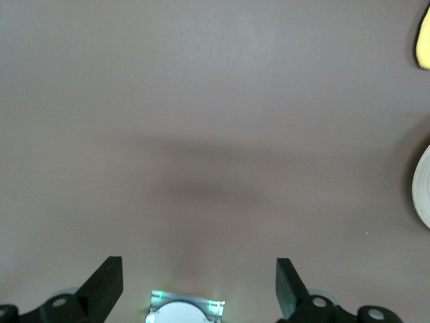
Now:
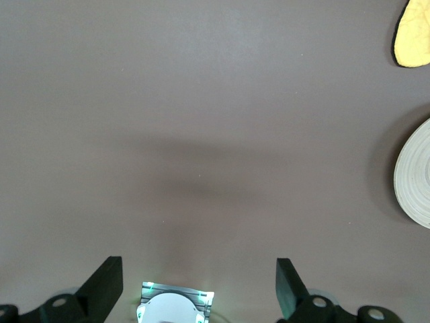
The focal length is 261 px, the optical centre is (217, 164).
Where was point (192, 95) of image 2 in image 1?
[203, 100]
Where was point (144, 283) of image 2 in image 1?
[153, 292]
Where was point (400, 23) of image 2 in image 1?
[423, 23]
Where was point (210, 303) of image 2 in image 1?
[221, 313]
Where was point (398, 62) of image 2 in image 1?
[420, 65]
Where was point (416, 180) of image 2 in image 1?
out of view
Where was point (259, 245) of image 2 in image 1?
[271, 254]
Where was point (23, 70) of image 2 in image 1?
[33, 77]
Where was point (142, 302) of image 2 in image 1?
[151, 311]
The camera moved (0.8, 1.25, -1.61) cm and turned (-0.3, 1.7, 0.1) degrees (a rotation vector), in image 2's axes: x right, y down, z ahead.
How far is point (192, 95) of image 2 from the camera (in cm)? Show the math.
Same point in image 1: (203, 100)
Lens distortion: small
Corrected for the turn = (203, 100) rotated by (0.3, -1.7, -0.1) degrees = (195, 98)
Parallax in x = 195 - 192 = 3 px, too small to triangulate
Depth by eye ≈ 55.1 cm
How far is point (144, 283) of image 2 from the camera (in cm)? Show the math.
Same point in image 1: (153, 292)
Lens distortion: small
Corrected for the turn = (153, 292) rotated by (0.3, -1.7, -0.1) degrees = (145, 291)
Parallax in y = 291 - 283 = 8 px, too small to triangulate
Depth by eye ≈ 70.2 cm
